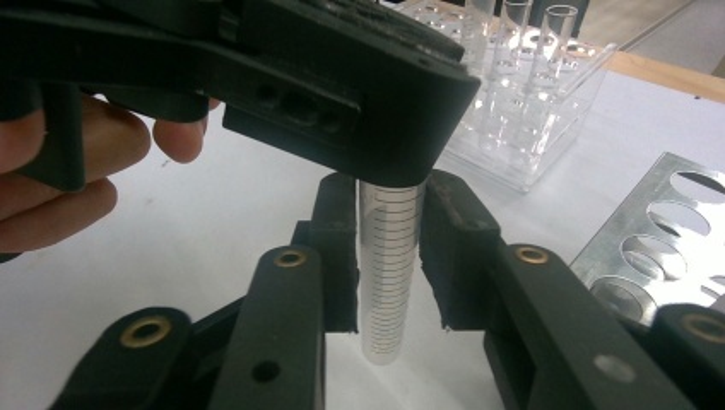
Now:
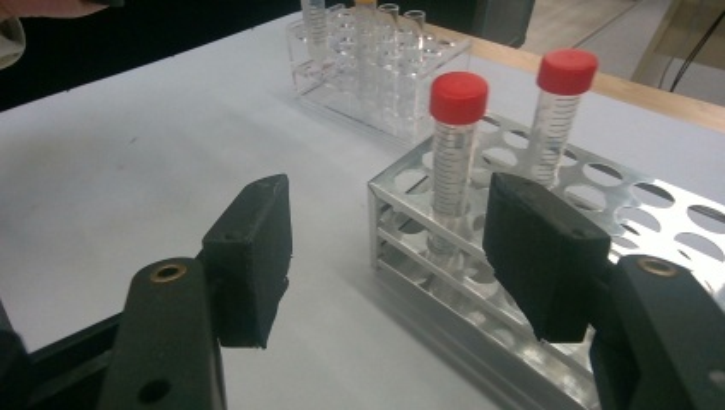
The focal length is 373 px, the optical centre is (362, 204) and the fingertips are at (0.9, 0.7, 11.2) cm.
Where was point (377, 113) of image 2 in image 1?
[472, 139]
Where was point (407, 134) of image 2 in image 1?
[514, 168]
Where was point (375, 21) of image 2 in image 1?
[482, 17]
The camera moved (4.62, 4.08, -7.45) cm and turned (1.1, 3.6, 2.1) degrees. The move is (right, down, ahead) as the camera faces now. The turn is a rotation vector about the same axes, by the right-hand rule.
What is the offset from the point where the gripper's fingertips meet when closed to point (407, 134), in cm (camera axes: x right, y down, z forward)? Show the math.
Match in image 1: (514, 168)
Lens distortion: small
Corrected for the turn = (514, 168) rotated by (-1.1, -3.6, -2.1) degrees = (486, 171)
Shift in x = 486 - 407 = 79 px
Pixels from centre = 486 - 362 = 124 px
Depth = (focal length * move right - pixels from centre * move ahead) / shift = (373 * 4.62 - 124 * (-7.45)) / 79 = (1723.26 - (-923.8)) / 79 = 2647.06 / 79 = 33.5 cm
Right of the camera = (x - centre x) * depth / focal length = (407 - 362) * 33.5 / 373 = 4.0 cm
Down from the camera = (y - centre y) * depth / focal length = (134 - 204) * 33.5 / 373 = -6.3 cm
Offset = (right, down, depth) - fingertips = (4.0, -6.3, 33.5) - (0.9, 0.7, 11.2) = (3.1, -7.0, 22.3) cm
If I closed now, would that point be between the fingertips? no
